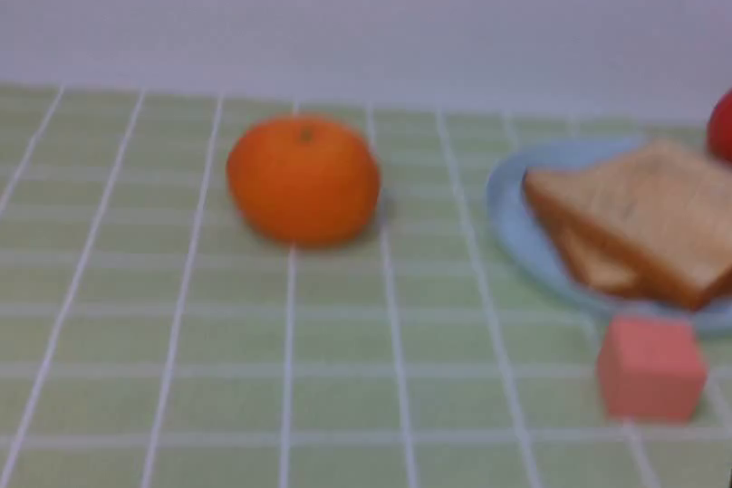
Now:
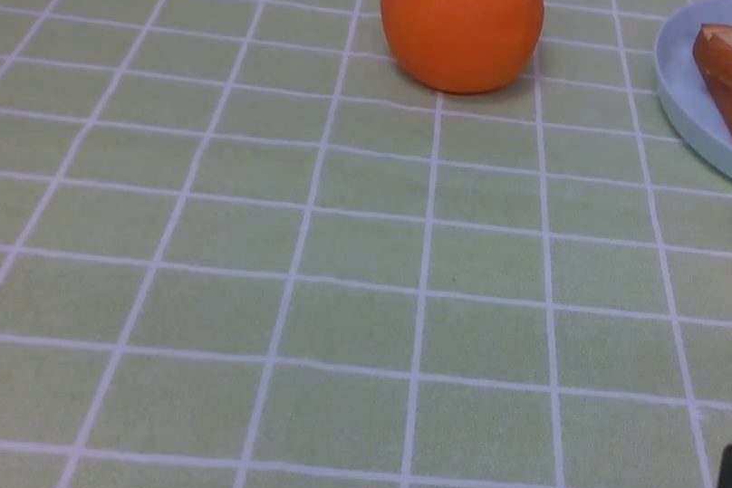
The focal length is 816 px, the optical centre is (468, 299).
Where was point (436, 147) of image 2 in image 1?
[290, 297]
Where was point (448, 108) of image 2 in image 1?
[301, 259]
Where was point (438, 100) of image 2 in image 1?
[291, 252]
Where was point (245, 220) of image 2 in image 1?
[104, 388]
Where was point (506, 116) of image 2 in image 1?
[357, 263]
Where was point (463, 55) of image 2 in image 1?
[310, 213]
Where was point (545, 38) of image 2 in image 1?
[386, 192]
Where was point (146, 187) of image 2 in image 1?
[2, 367]
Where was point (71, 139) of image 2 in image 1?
out of view
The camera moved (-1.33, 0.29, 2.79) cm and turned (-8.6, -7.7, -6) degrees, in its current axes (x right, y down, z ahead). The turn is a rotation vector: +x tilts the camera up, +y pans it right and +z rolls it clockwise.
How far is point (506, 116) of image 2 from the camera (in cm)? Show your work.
In image 1: (357, 263)
Lens distortion: small
With the camera's turn undone = (357, 263) rotated by (8.6, 7.7, 6) degrees = (477, 134)
Disparity in x = 477 - 506 = -29 px
Pixels from centre = 477 - 468 = 9 px
Depth = (focal length * move right - pixels from centre * move ahead) / disparity = (816 * (-1.33) - 9 * 2.79) / (-29) = (-1085.28 - 25.11) / (-29) = -1110.39 / (-29) = 38.3 cm
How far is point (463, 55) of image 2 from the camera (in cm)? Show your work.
In image 1: (310, 213)
Lens distortion: small
With the camera's turn undone = (310, 213) rotated by (8.6, 7.7, 6) degrees = (435, 78)
Disparity in x = 435 - 463 = -28 px
Pixels from centre = 435 - 468 = -33 px
Depth = (focal length * move right - pixels from centre * move ahead) / disparity = (816 * (-1.33) - (-33) * 2.79) / (-28) = (-1085.28 - (-92.07)) / (-28) = -993.21 / (-28) = 35.5 cm
